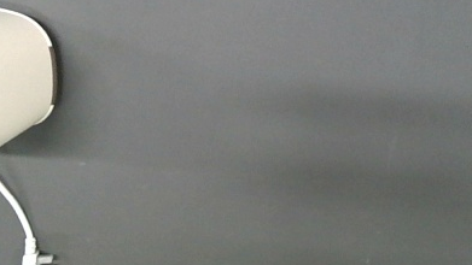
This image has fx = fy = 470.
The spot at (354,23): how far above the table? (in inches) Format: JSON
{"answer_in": 0.0}
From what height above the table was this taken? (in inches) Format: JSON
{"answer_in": 20.8}
